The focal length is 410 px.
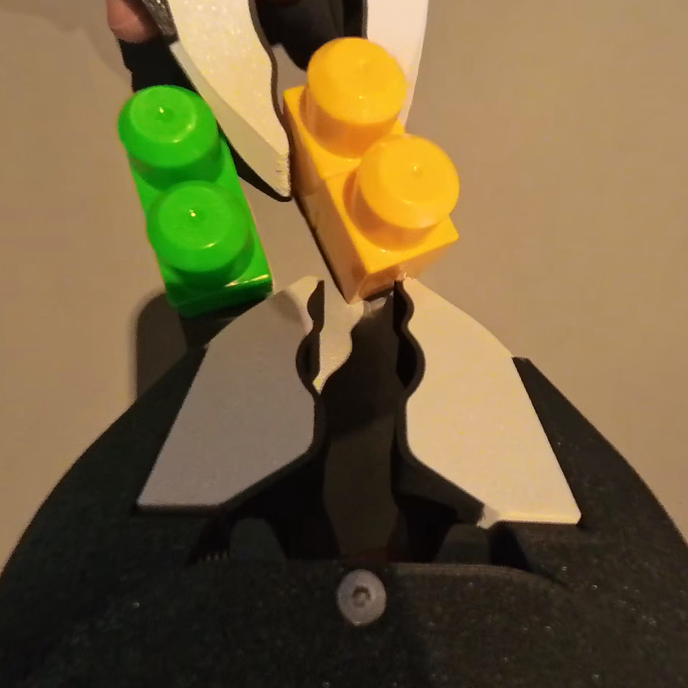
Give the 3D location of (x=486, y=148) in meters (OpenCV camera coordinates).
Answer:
(0.062, -0.086, 0.171)

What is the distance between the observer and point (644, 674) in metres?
0.047

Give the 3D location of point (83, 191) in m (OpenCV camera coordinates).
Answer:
(-0.091, -0.055, 0.144)

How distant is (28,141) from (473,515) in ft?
0.594

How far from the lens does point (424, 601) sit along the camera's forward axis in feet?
0.172

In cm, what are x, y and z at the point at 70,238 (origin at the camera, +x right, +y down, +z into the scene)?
(-9.3, -3.7, 14.1)

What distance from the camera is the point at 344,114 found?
105mm

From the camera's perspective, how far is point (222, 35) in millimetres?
109

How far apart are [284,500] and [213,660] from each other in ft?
0.087

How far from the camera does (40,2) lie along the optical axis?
0.151 m

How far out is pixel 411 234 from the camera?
0.352 feet

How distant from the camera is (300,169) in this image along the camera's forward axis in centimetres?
13.5

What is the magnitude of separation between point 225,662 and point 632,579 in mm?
53

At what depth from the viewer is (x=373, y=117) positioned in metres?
0.105

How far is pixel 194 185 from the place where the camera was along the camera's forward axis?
0.359 ft

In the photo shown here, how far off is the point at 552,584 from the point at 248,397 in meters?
0.058
